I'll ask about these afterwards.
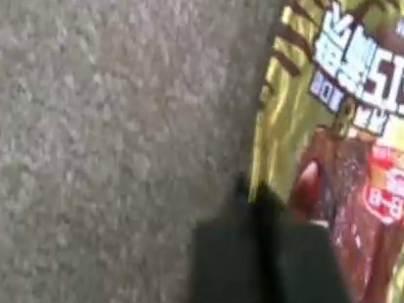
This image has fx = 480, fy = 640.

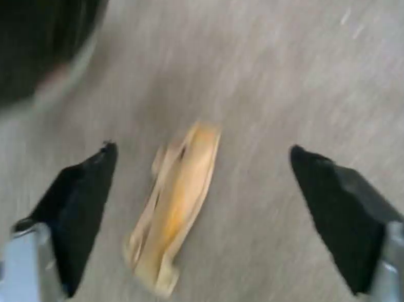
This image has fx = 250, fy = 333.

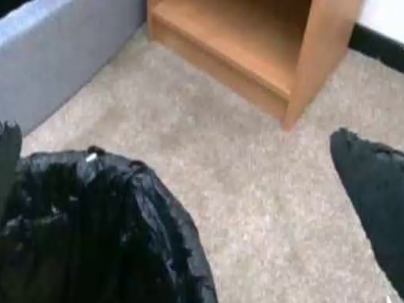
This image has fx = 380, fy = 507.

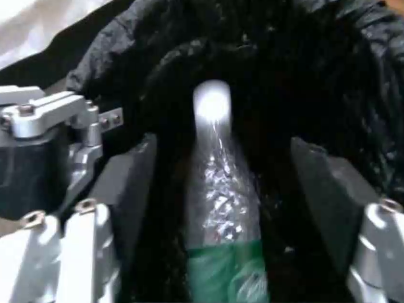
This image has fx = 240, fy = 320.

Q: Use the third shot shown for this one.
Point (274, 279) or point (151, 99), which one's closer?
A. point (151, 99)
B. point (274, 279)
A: B
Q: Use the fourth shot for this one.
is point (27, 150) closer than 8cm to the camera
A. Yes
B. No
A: B
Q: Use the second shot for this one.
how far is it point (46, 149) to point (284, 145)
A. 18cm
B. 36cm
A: B
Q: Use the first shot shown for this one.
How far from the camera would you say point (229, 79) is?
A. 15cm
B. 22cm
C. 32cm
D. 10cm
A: A
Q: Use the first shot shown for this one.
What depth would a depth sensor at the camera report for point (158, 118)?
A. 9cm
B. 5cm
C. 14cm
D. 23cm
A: C
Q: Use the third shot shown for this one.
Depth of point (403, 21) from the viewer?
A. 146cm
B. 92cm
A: B
